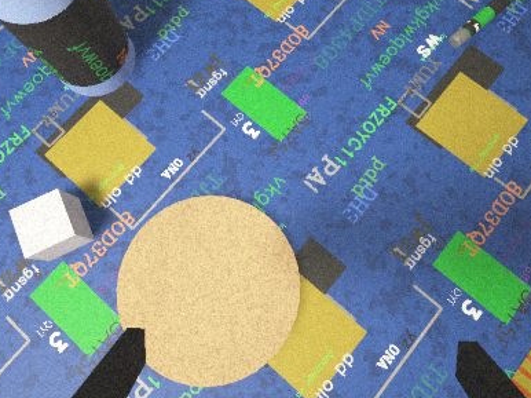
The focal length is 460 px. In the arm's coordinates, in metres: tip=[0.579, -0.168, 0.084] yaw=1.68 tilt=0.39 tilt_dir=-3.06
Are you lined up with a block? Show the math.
Block: at (51, 226)
Spot straight below the gripper: (289, 325)
Offset right in the image ≈ -0.129 m
Offset up in the image ≈ 0.047 m
Image right, in the arm's axes = (cos(yaw), sin(yaw)) = (cos(1.68), sin(1.68)) = (-0.109, 0.994)
Image up, in the arm's axes = (-sin(yaw), cos(yaw)) = (-0.994, -0.109)
Move = offset right · image right + offset up · image up = -0.129 · (-0.109, 0.994) + 0.047 · (-0.994, -0.109) = (-0.033, -0.133) m
Target = tip + move = (0.579, -0.168) + (-0.033, -0.133) = (0.546, -0.301) m
Length of the move = √((-0.033)² + (-0.133)²) = 0.137 m
Lined up (within 0.02 m)? 0.137 ≥ 0.02, so no
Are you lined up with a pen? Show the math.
Pen: at (501, 2)
Spot straight below the gripper: (289, 325)
Offset right in the image ≈ 0.133 m
Offset up in the image ≈ 0.203 m
Image right, in the arm's axes = (cos(yaw), sin(yaw)) = (cos(1.68), sin(1.68)) = (-0.109, 0.994)
Image up, in the arm's axes = (-sin(yaw), cos(yaw)) = (-0.994, -0.109)
Move = offset right · image right + offset up · image up = 0.133 · (-0.109, 0.994) + 0.203 · (-0.994, -0.109) = (-0.216, 0.110) m
Target = tip + move = (0.579, -0.168) + (-0.216, 0.110) = (0.363, -0.058) m
Length of the move = √((-0.216)² + 0.110²) = 0.242 m
Lined up (within 0.02 m)? 0.242 ≥ 0.02, so no
